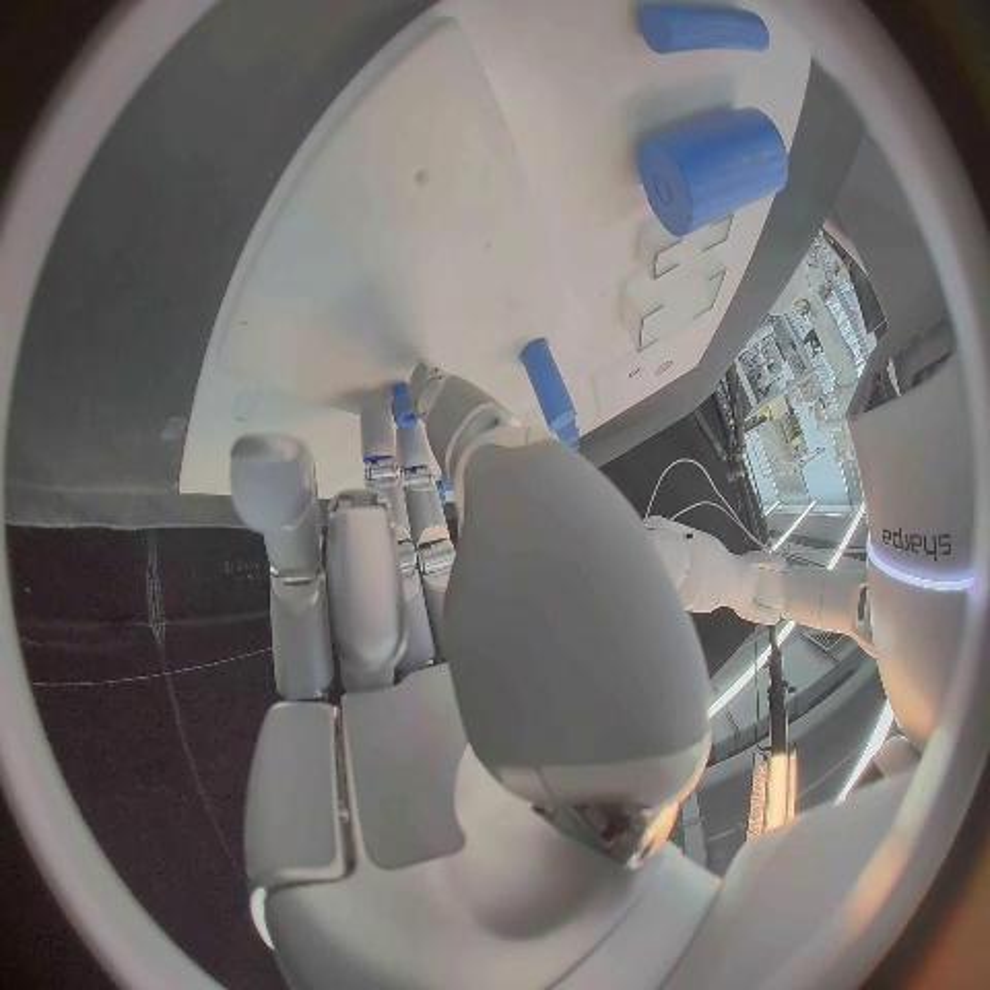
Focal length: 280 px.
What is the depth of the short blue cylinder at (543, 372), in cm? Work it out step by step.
Real size ≈ 4.1 cm
Edges: (532, 343), (564, 425)
Size in pixels = √((564 - 532)² + (425 - 343)²) = 88 px
Distance from the camera = focal length · real size / size in pixels = 280 · 4.1 / 88 = 13.0 cm
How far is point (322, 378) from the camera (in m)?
0.118
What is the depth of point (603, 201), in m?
0.087
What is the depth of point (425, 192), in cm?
7.0
